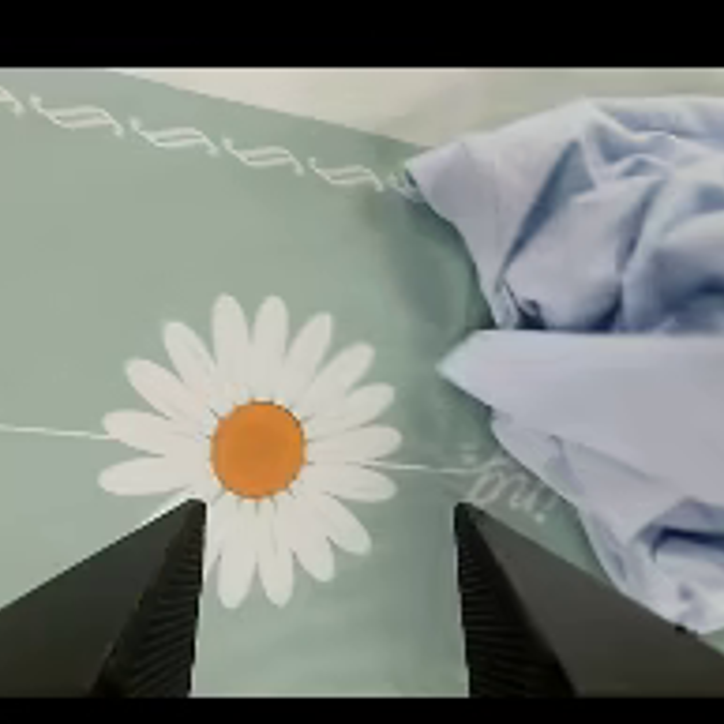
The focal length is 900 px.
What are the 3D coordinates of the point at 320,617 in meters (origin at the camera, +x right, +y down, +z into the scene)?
(-0.016, 0.101, 0.354)

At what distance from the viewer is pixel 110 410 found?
32.4cm

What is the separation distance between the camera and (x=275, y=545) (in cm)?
34.7

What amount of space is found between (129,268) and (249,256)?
1.79 inches

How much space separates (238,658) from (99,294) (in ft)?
0.483

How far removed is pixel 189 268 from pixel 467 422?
0.132 m

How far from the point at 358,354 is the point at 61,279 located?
0.381 feet

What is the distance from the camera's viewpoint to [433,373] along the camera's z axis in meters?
0.374

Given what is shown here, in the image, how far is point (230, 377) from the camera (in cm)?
34.1

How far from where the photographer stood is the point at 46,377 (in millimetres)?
317

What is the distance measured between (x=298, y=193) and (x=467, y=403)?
0.111 m

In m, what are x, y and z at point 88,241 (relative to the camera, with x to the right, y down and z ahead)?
(-0.098, -0.043, 0.323)

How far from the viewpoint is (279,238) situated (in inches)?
13.77

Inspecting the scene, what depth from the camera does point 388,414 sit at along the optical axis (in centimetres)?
36.6

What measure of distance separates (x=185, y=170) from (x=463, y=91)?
4.84 inches

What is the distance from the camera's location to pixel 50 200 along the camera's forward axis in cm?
31.8

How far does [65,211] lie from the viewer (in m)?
0.320

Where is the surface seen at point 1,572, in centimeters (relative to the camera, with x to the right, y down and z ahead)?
(-12.6, 7.3, 31.0)
